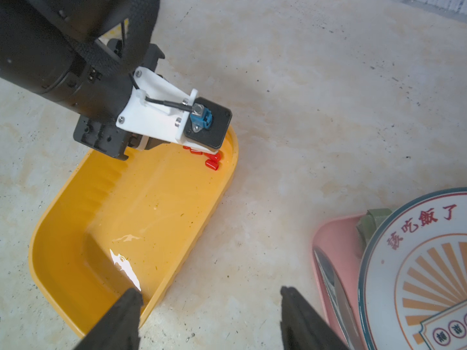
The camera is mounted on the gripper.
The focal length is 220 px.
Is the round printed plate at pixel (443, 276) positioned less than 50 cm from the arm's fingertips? Yep
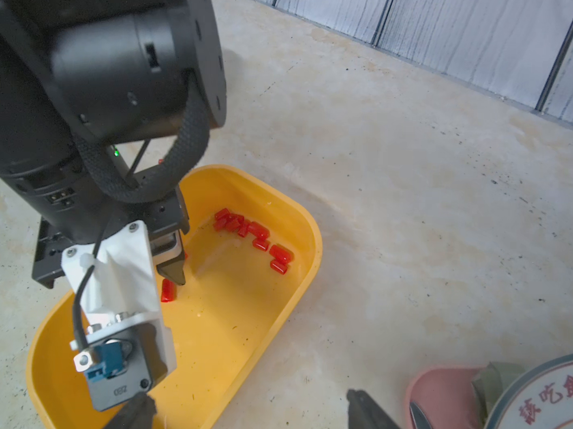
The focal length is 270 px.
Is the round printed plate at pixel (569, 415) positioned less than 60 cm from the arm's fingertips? Yep
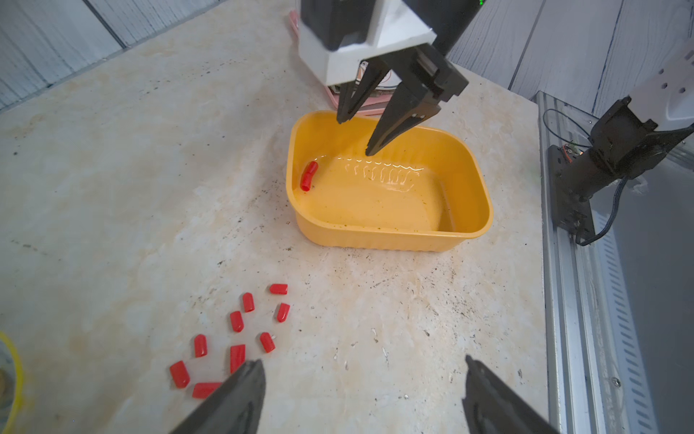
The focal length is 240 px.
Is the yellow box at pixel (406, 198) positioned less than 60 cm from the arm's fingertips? Yep
